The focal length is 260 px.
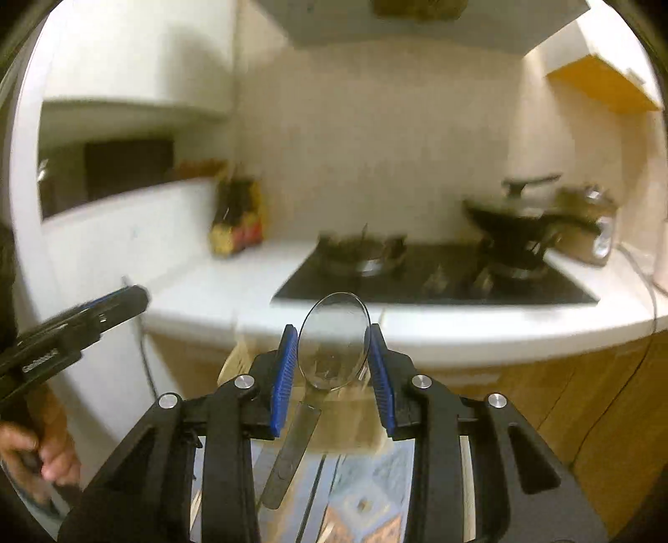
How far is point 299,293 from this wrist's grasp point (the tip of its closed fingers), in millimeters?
364

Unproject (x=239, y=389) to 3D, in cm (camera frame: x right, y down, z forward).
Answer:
(-3.1, 3.8, 7.4)

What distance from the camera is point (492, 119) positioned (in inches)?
25.43

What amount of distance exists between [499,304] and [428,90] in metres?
0.720

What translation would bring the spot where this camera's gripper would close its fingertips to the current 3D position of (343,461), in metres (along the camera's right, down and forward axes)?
(0.011, 0.204, 0.134)

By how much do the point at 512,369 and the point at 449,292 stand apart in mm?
189

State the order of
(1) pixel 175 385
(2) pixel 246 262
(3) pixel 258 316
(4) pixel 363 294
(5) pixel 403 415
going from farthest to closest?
(2) pixel 246 262, (1) pixel 175 385, (4) pixel 363 294, (3) pixel 258 316, (5) pixel 403 415

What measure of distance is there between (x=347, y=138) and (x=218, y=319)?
68.8cm

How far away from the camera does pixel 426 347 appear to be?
33.6 cm

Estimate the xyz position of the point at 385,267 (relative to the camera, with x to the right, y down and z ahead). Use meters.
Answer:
(0.117, -0.012, 0.572)

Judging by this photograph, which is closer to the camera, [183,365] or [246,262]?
[183,365]

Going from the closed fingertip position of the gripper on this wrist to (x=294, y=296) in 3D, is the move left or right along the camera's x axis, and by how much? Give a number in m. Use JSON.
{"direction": "left", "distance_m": 0.073}

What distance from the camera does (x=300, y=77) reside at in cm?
71.3

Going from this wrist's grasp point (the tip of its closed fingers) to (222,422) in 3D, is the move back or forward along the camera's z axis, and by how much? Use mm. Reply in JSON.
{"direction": "back", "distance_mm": 71}

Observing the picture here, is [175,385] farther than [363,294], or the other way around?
[175,385]

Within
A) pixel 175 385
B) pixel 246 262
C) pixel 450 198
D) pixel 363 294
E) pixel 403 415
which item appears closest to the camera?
pixel 403 415

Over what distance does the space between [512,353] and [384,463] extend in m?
0.251

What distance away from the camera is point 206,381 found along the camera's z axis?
0.489 metres

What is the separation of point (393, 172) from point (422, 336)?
0.626 metres

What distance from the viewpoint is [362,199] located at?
2.778ft

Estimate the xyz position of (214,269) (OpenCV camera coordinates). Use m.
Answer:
(-0.331, -0.008, 0.661)

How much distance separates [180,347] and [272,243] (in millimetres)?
516

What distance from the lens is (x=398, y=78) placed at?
2.176 feet

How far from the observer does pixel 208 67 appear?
583 mm

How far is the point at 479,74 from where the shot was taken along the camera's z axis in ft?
1.931

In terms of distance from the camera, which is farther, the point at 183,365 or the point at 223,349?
the point at 183,365

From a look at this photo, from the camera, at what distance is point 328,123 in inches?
30.26
